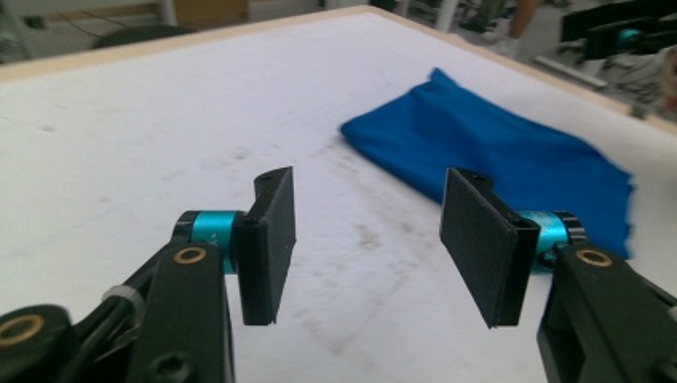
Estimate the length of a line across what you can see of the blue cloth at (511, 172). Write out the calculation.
Real size ≈ 22.7 cm
Edge pixels: (381, 107), (628, 230)
Size in the image = √((628 − 381)² + (230 − 107)²) = 276 px
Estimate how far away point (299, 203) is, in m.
0.245
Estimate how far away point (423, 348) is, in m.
0.181
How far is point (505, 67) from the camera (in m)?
0.508
